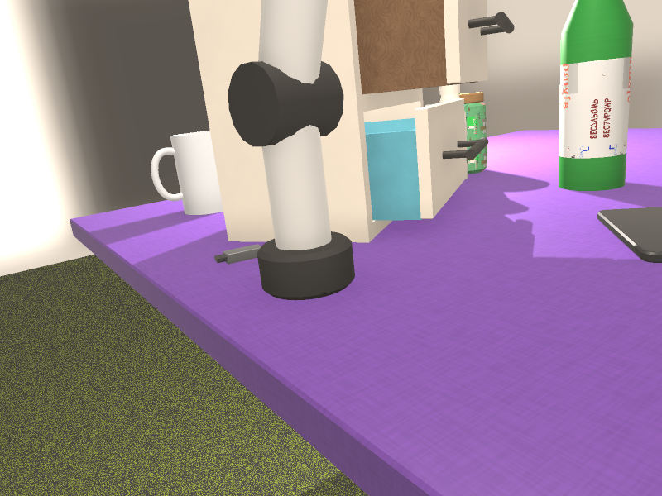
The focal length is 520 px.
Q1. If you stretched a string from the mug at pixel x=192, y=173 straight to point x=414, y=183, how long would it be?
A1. 36.0 cm

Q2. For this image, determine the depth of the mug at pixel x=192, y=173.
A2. 72.9 cm

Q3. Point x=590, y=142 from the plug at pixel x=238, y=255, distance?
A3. 43.4 cm

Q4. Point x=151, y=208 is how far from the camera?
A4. 84.1 cm

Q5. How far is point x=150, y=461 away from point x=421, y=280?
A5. 162.5 cm

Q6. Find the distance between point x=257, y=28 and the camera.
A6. 49.0 cm

